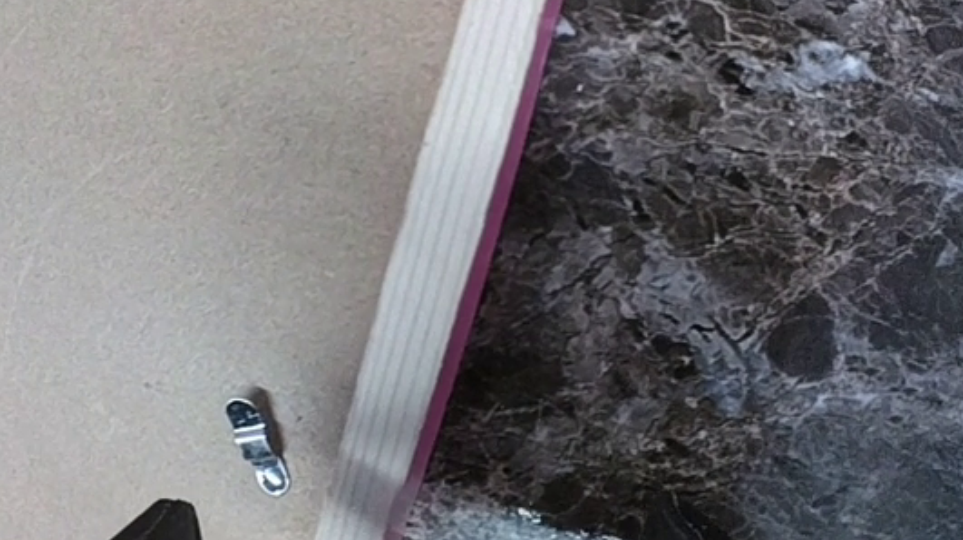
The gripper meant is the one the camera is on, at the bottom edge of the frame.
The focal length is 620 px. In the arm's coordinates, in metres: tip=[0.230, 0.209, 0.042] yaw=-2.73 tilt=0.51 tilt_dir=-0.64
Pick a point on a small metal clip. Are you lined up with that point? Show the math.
Small metal clip: pixel (251, 430)
Spot straight below the gripper: (463, 467)
Error right in the picture ~ -0.042 m
Error up in the picture ~ 0.009 m
Picture right, in the arm's axes = (cos(yaw), sin(yaw)) = (cos(-2.73), sin(-2.73)) = (-0.916, -0.400)
Picture up, in the arm's axes = (-sin(yaw), cos(yaw)) = (0.400, -0.916)
Move = error right * picture right + error up * picture up = -0.042 * (-0.916, -0.400) + 0.009 * (0.400, -0.916) = (0.042, 0.009) m
Goal = tip + move = (0.230, 0.209) + (0.042, 0.009) = (0.272, 0.218) m
Length of the move = sqrt(0.042**2 + 0.009**2) = 0.043 m
Lined up (within 0.02 m)? 0.043 >= 0.02, so no
